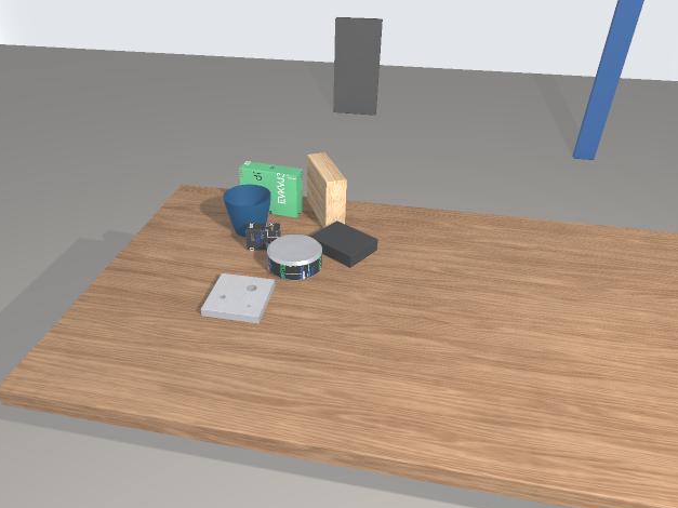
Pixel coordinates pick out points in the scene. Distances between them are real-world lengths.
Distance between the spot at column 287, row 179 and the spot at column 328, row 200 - 8.7 cm
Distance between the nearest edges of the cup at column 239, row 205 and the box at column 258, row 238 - 0.8 cm
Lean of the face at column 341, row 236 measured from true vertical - 90 deg
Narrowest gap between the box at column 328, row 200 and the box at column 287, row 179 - 1.8 cm
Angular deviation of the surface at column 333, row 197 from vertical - 0 deg
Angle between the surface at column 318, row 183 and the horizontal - 89 deg
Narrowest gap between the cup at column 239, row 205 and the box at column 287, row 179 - 2.2 cm
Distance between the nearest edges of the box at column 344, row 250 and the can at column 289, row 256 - 1.1 cm
